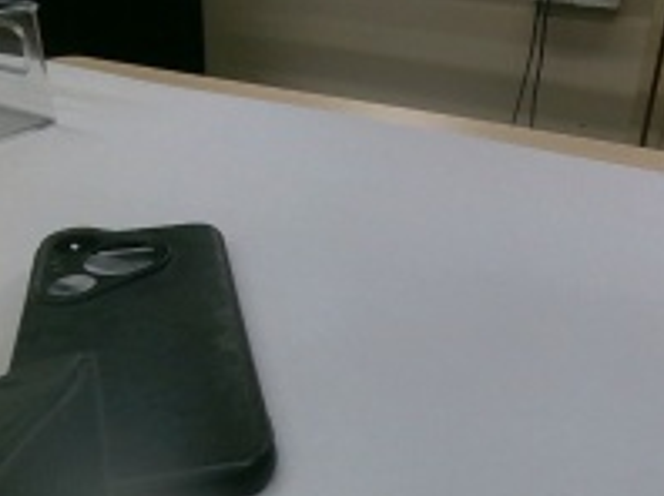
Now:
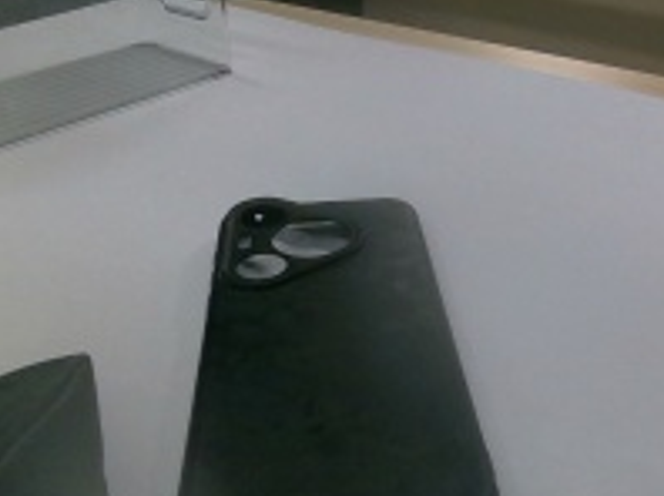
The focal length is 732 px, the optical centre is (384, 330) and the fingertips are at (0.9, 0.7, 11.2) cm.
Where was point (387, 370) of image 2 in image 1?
[182, 360]
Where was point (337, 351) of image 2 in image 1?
[138, 348]
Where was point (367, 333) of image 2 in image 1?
[166, 332]
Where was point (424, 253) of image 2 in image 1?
[226, 267]
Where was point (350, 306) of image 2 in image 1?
[152, 312]
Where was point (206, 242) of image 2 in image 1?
[21, 272]
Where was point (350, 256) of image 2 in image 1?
[156, 271]
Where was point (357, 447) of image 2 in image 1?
[151, 421]
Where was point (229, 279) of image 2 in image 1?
[40, 298]
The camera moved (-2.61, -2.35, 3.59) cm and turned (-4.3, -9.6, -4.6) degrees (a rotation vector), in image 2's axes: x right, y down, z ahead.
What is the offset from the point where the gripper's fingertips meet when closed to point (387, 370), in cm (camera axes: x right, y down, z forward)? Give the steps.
In image 1: (182, 360)
Lens distortion: small
Corrected for the turn = (182, 360) rotated by (4.3, 9.6, 4.6) degrees = (310, 294)
Disparity in x = 310 - 387 = -77 px
Pixels from centre = 310 - 384 = -74 px
Depth = (focal length · move right - pixels from centre · move ahead) / disparity = (732 · (-2.61) - (-74) · 3.59) / (-77) = (-1910.52 - (-265.66)) / (-77) = -1644.86 / (-77) = 21.4 cm
Right of the camera = (x - centre x) · depth / focal length = (387 - 384) · 21.4 / 732 = 0.1 cm
Down from the camera = (y - centre y) · depth / focal length = (370 - 330) · 21.4 / 732 = 1.2 cm
Offset = (right, down, depth) - fingertips = (0.1, 1.2, 21.4) - (0.9, 0.7, 11.2) = (-0.8, 0.5, 10.2) cm
Is that point where the fingertips would close? no
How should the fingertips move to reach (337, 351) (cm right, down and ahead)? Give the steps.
In image 1: (138, 348)
Lens distortion: small
Corrected for the turn = (138, 348) rotated by (4.3, 9.6, 4.6) degrees = (270, 279)
Disparity in y = 279 - 351 = -72 px
Pixels from centre = 279 - 330 = -51 px
Depth = (focal length · move down - pixels from centre · move ahead) / disparity = (732 · (-2.35) - (-51) · 3.59) / (-72) = (-1720.2 - (-183.09)) / (-72) = -1537.11 / (-72) = 21.3 cm
Right of the camera = (x - centre x) · depth / focal length = (337 - 384) · 21.3 / 732 = -1.4 cm
Down from the camera = (y - centre y) · depth / focal length = (351 - 330) · 21.3 / 732 = 0.6 cm
Offset = (right, down, depth) - fingertips = (-1.4, 0.6, 21.3) - (0.9, 0.7, 11.2) = (-2.3, -0.1, 10.1) cm
Is that point where the fingertips would close? no
